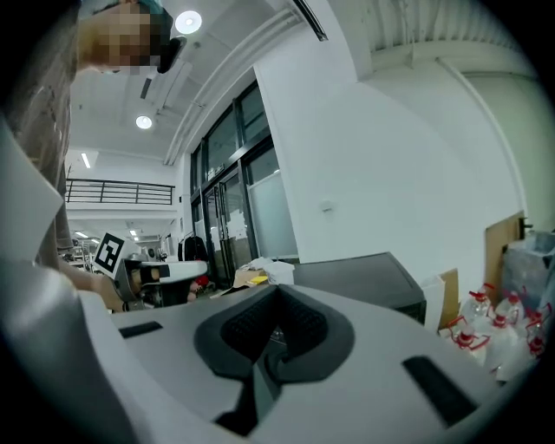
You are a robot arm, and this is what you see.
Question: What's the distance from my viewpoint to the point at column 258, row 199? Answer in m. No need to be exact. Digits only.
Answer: 2.07

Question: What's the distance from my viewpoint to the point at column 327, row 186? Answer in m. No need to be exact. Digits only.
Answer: 1.08

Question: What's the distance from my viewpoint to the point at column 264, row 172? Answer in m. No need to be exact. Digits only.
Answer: 2.06

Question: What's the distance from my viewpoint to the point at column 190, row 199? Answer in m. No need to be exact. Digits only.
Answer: 3.81

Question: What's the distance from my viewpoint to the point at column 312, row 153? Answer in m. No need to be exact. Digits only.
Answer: 1.14

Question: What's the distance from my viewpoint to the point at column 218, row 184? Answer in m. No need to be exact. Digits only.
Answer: 2.75

